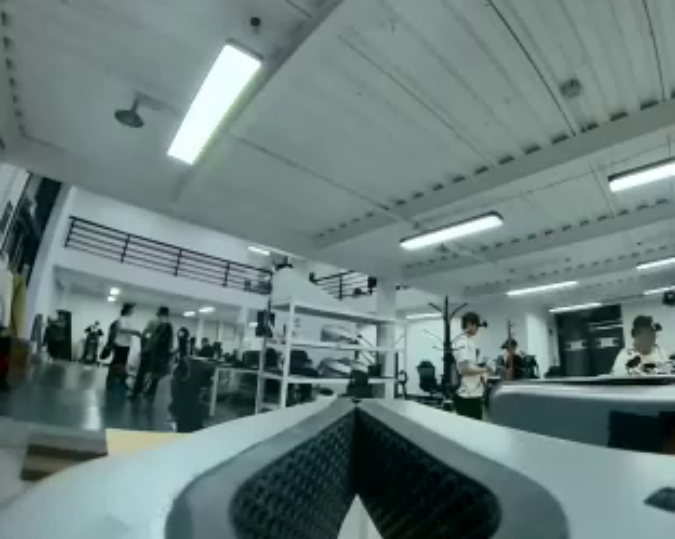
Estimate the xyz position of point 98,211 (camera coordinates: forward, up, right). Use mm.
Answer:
(5200, 993, -4363)

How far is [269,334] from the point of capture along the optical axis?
12.750ft

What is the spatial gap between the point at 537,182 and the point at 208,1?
9.633 ft

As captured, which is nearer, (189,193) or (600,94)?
(600,94)

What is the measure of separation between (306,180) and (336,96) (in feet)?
3.704

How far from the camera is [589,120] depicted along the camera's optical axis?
1.830 meters

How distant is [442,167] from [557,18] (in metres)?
1.511

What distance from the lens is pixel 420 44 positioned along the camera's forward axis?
4.969 ft

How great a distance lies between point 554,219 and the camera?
11.048 feet

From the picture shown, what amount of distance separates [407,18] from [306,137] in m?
1.219

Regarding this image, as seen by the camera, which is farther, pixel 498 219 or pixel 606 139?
pixel 498 219

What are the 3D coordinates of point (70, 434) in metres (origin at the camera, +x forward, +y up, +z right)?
(2.422, -1.552, -2.454)

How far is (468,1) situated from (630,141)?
1.707m

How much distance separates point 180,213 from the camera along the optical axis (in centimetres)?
339.1

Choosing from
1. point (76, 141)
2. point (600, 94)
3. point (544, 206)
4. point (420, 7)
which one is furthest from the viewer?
point (544, 206)

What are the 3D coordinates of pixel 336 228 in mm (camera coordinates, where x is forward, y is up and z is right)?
(4066, 514, -15)

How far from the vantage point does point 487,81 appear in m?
1.691

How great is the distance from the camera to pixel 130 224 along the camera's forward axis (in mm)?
5344

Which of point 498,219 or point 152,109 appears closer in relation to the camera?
point 152,109

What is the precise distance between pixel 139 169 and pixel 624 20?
3980 mm

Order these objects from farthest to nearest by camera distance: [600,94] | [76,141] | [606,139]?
[76,141] → [606,139] → [600,94]

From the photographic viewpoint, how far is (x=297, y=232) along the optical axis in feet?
14.050

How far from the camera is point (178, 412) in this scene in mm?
1813
